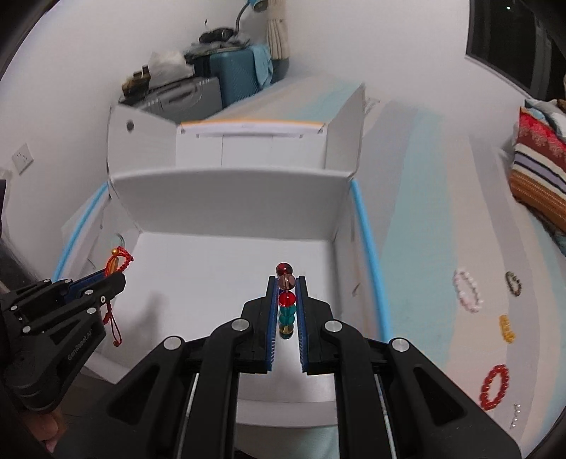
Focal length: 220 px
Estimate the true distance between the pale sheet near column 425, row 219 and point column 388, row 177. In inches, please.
About 5.7 inches.
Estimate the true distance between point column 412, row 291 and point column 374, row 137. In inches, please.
About 21.0 inches.
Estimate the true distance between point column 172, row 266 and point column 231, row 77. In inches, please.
About 35.7 inches.
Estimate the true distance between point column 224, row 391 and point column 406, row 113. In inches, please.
About 43.5 inches.
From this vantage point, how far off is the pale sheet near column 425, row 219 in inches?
14.6 inches.
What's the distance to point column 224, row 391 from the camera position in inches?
1.7 inches.
